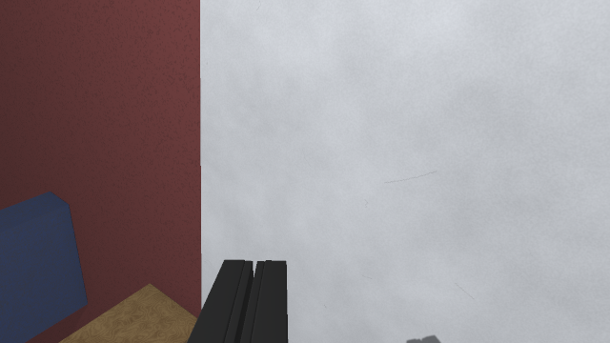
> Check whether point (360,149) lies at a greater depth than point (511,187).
Yes
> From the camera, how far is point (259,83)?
0.201 m
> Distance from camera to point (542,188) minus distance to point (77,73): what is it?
-1.492 m
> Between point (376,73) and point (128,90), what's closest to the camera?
Point (376,73)
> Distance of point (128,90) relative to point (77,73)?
0.315 m
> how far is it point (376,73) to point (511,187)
0.065 m
